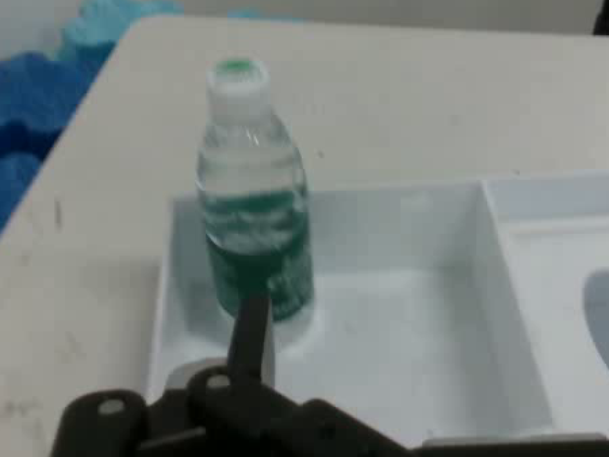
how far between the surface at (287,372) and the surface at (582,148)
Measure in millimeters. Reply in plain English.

Straight line: 309 millimetres.

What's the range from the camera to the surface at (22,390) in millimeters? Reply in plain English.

About 508 millimetres.

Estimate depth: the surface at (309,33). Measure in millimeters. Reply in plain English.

That's 785 millimetres.

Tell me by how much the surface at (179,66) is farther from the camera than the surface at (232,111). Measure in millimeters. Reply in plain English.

Roughly 364 millimetres.

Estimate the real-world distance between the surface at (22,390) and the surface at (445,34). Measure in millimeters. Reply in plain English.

Somewhere around 492 millimetres.

